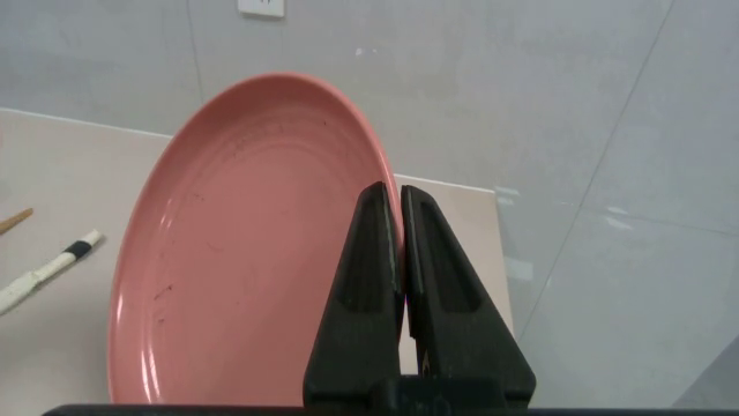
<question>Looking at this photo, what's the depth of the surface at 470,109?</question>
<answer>Looks like 70.6 centimetres.</answer>
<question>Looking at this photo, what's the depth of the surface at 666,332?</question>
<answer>Looks like 88.8 centimetres.</answer>
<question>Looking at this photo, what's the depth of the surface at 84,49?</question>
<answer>Looks like 80.2 centimetres.</answer>
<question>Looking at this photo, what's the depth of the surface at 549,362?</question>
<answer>Looks like 102.0 centimetres.</answer>
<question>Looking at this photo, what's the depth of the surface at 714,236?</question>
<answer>Looks like 74.0 centimetres.</answer>
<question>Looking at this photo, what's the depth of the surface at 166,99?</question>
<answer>Looks like 82.8 centimetres.</answer>
